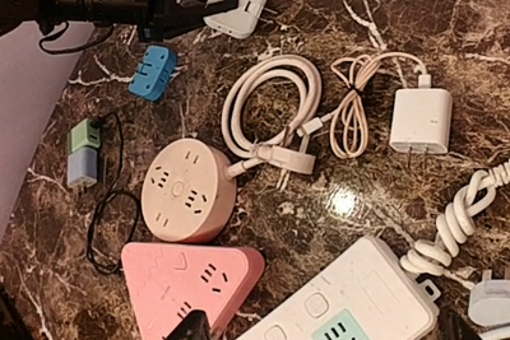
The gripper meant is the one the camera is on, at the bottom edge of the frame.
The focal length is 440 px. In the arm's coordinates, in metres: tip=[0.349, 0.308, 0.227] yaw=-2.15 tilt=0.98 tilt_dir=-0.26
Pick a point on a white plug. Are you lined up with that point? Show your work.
White plug: at (239, 23)
Going straight down, the gripper lands at: (456, 313)
Gap right in the image ≈ -0.179 m
Gap up in the image ≈ 0.279 m
Image right, in the arm's axes = (cos(yaw), sin(yaw)) = (cos(-2.15), sin(-2.15)) = (-0.547, -0.837)
Image up, in the arm's axes = (-sin(yaw), cos(yaw)) = (0.837, -0.547)
Move = gap right * image right + gap up * image up = -0.179 * (-0.547, -0.837) + 0.279 * (0.837, -0.547) = (0.331, -0.003) m
Target = tip + move = (0.349, 0.308) + (0.331, -0.003) = (0.680, 0.305) m
Distance to move = sqrt(0.331^2 + (-0.003)^2) = 0.331 m
Lined up (within 0.02 m)? 0.331 >= 0.02, so no
